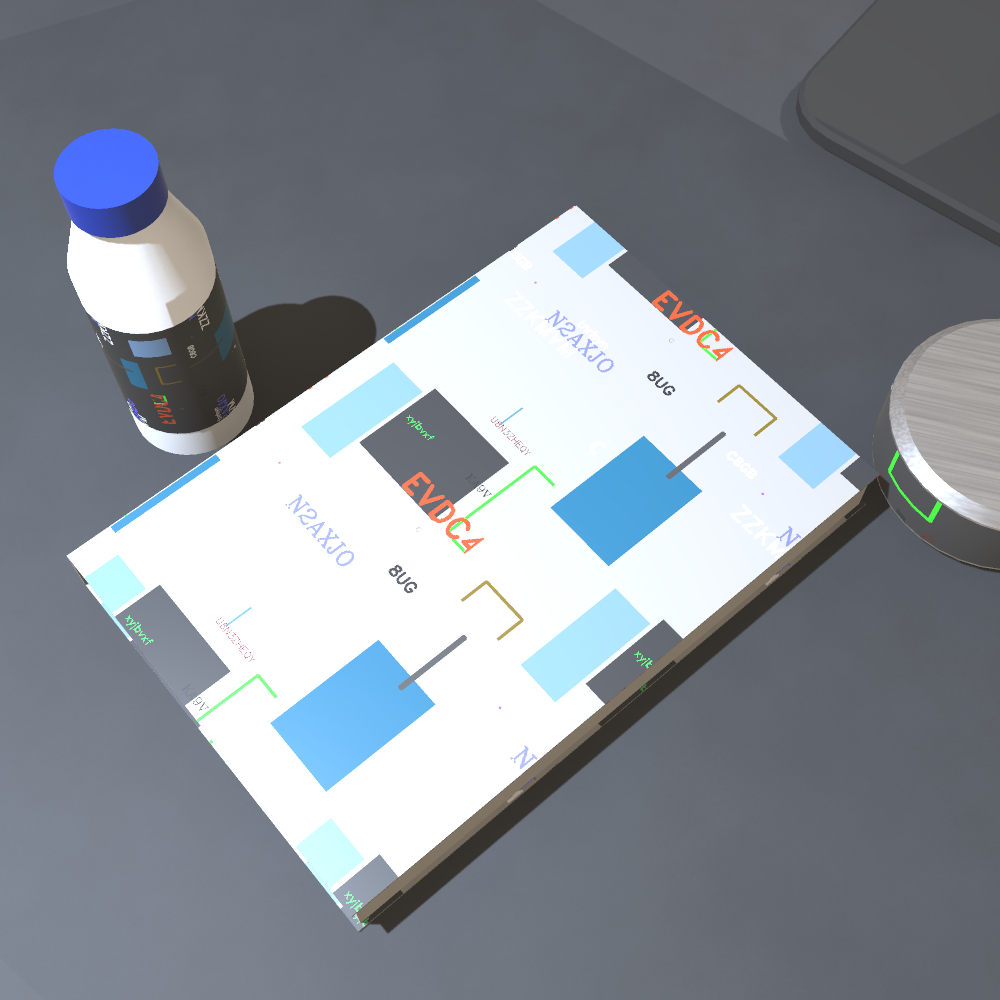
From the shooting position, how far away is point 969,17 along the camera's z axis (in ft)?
1.96

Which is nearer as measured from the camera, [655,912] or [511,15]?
[655,912]

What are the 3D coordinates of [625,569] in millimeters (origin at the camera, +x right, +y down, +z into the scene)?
(41, 23, 464)

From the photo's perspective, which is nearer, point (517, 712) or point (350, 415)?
point (517, 712)

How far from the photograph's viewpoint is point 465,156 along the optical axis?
576 mm

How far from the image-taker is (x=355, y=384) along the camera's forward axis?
499 millimetres

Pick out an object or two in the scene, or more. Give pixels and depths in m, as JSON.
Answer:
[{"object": "book", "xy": [468, 552], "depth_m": 0.468}]

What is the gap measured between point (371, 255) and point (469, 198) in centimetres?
4.7

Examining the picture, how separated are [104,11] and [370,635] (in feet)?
1.08

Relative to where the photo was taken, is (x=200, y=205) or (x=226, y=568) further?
(x=200, y=205)

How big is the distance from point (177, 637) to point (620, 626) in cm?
14.2

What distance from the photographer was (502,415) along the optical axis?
0.49 meters

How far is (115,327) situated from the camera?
17.47 inches

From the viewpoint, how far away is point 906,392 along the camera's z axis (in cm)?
48.0

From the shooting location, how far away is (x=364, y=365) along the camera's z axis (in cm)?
50.3

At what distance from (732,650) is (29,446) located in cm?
26.0

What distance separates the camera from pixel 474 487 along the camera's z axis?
1.572 ft

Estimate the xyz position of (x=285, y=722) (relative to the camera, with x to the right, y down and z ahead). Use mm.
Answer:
(-66, 69, 441)
